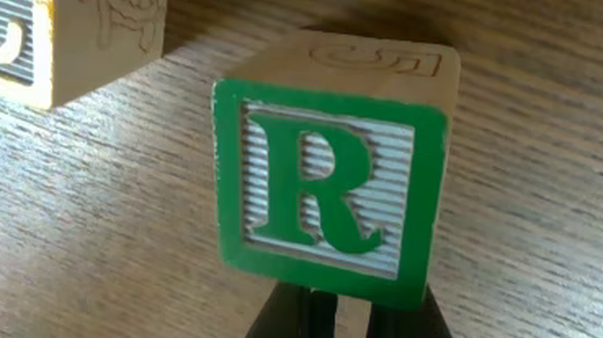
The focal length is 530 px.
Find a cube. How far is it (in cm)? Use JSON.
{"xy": [334, 106], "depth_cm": 6.7}
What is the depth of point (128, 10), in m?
0.088
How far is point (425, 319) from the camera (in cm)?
7.1
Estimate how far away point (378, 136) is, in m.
0.067
